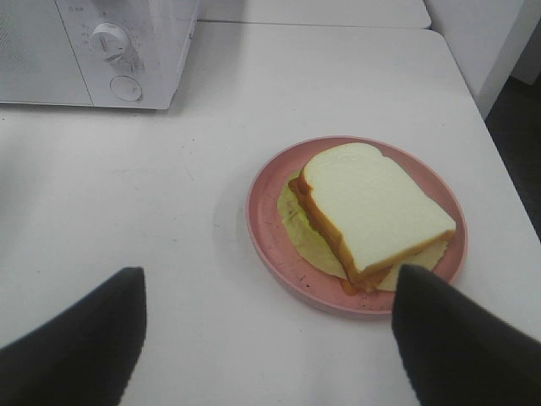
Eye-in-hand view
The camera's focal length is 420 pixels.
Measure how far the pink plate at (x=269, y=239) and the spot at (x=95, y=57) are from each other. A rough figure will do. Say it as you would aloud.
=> Eleven inches
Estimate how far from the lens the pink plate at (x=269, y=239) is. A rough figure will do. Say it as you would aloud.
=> Sixteen inches
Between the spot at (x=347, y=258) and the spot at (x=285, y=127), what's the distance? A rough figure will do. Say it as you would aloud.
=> Nine inches
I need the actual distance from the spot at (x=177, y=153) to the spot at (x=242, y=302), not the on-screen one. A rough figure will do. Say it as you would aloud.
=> Eight inches
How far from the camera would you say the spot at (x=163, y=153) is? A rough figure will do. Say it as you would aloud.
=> Nineteen inches
